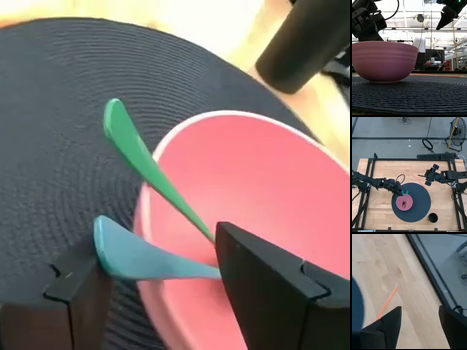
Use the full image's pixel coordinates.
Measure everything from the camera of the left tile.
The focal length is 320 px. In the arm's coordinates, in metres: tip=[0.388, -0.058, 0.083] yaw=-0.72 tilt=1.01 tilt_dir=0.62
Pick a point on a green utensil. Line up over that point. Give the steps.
Green utensil: pixel (146, 168)
Spot straight below the gripper: (149, 246)
Gap right in the image ≈ -0.005 m
Gap up in the image ≈ 0.029 m
Image right, in the arm's axes = (cos(yaw), sin(yaw)) = (cos(-0.72), sin(-0.72)) = (0.752, -0.659)
Image up, in the arm's axes = (-sin(yaw), cos(yaw)) = (0.659, 0.752)
Move = gap right * image right + gap up * image up = -0.005 * (0.752, -0.659) + 0.029 * (0.659, 0.752) = (0.015, 0.025) m
New position = tip + move = (0.388, -0.058) + (0.015, 0.025) = (0.403, -0.033) m
Length of the move = sqrt(0.015^2 + 0.025^2) = 0.029 m
Lined up before the move (within 0.02 m)? 0.029 >= 0.02, so no
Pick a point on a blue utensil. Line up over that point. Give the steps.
Blue utensil: pixel (146, 260)
Spot straight below the gripper: (149, 246)
Gap right in the image ≈ -0.007 m
Gap up in the image ≈ -0.010 m
Image right, in the arm's axes = (cos(yaw), sin(yaw)) = (cos(-0.72), sin(-0.72)) = (0.752, -0.659)
Image up, in the arm's axes = (-sin(yaw), cos(yaw)) = (0.659, 0.752)
Move = gap right * image right + gap up * image up = -0.007 * (0.752, -0.659) + (-0.010) * (0.659, 0.752) = (-0.012, -0.003) m
New position = tip + move = (0.388, -0.058) + (-0.012, -0.003) = (0.376, -0.061) m
Length of the move = sqrt((-0.012)^2 + (-0.003)^2) = 0.012 m
Lined up before the move (within 0.02 m)? 0.012 < 0.02, so yes
